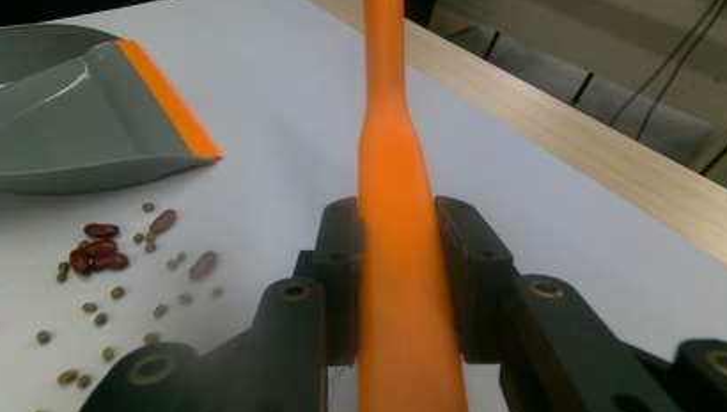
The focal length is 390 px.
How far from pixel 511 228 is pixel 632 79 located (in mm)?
1168

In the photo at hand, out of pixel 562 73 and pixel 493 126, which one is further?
pixel 562 73

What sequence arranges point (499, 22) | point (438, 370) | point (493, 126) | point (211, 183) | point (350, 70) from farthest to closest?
point (499, 22)
point (350, 70)
point (493, 126)
point (211, 183)
point (438, 370)

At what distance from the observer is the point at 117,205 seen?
0.670 ft

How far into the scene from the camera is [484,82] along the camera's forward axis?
13.77 inches

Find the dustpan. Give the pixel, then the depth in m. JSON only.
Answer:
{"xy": [84, 109], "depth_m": 0.254}

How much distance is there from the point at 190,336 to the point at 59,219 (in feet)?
0.339

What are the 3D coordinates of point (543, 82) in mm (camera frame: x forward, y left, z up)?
(1537, -720, 493)

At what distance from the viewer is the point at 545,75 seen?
5.159ft

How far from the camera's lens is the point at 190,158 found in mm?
217

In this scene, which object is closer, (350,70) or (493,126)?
(493,126)

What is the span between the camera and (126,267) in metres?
0.179

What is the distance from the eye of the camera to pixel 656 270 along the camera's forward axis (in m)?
0.196

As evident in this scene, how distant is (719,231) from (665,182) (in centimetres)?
4.5

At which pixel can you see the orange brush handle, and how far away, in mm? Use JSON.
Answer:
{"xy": [394, 261], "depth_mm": 84}

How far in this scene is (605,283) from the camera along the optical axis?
189mm

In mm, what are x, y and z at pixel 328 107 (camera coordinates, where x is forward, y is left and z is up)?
(276, 25, 70)

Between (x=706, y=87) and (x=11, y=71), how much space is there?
4.458ft

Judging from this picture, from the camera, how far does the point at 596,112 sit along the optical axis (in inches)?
54.45
